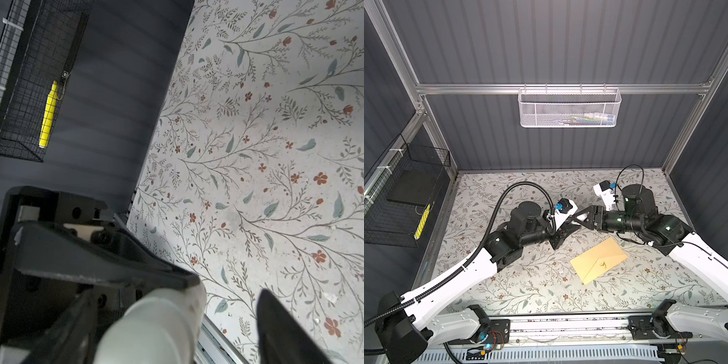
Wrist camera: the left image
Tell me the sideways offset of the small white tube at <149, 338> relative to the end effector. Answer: Left by 0.6 cm
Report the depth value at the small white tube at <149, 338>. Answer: 6.3 cm
